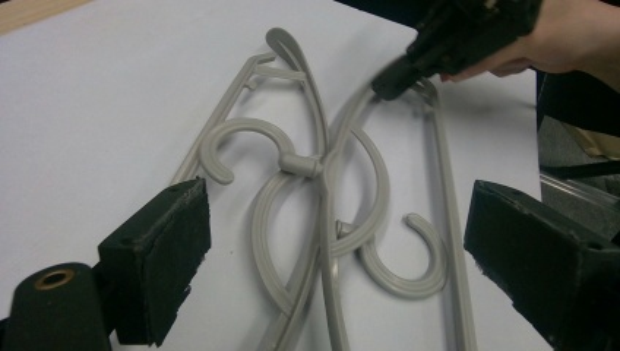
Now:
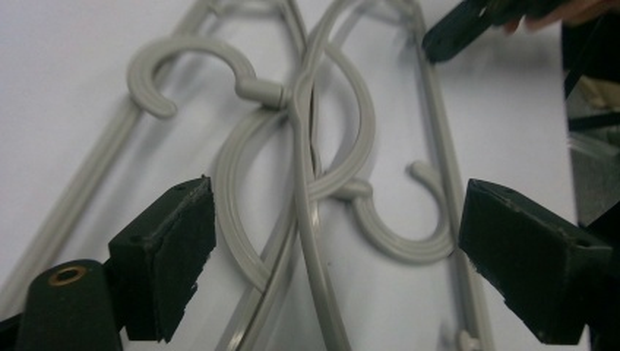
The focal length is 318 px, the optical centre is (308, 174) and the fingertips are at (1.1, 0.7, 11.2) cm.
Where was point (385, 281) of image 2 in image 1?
[386, 313]
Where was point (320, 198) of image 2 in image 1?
[340, 254]
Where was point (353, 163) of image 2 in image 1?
[370, 226]
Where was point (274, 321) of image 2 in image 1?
[296, 341]
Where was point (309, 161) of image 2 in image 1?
[333, 224]
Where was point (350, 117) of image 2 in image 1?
[367, 186]
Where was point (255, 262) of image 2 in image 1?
[282, 292]
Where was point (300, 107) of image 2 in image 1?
[328, 179]
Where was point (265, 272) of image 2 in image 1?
[290, 301]
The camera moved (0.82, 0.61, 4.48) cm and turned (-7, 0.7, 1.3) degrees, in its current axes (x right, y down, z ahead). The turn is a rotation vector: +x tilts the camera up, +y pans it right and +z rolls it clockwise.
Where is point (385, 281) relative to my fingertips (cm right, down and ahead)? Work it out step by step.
Same point in image 1: (386, 313)
Lens distortion: small
Without the rotation = (386, 313) rotated by (7, -0.7, -1.3) degrees = (381, 267)
Disparity in y = 267 − 281 = -14 px
Pixels from centre = 267 − 174 = 93 px
Depth = (focal length × move down − pixels from centre × move ahead) / disparity = (318 × 0.61 − 93 × 4.48) / (-14) = (193.98 − 416.64) / (-14) = -222.66 / (-14) = 15.9 cm
Right of the camera = (x − centre x) × depth / focal length = (385 − 308) × 15.9 / 318 = 3.8 cm
Down from the camera = (y − centre y) × depth / focal length = (281 − 174) × 15.9 / 318 = 5.3 cm
Offset = (right, down, depth) − fingertips = (3.8, 5.3, 15.9) − (1.1, 0.7, 11.2) = (2.7, 4.6, 4.7) cm
Would closing now pinch that exact spot? no
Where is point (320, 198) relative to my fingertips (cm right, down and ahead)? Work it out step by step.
Same point in image 1: (340, 254)
Lens distortion: too large to triangulate
Estimated depth ≈ 16.2 cm
Right of the camera = (x − centre x) × depth / focal length = (320 − 308) × 16.2 / 318 = 0.6 cm
Down from the camera = (y − centre y) × depth / focal length = (198 − 174) × 16.2 / 318 = 1.2 cm
Offset = (right, down, depth) − fingertips = (0.6, 1.2, 16.2) − (1.1, 0.7, 11.2) = (-0.5, 0.5, 5.0) cm
Would closing now pinch that exact spot? no
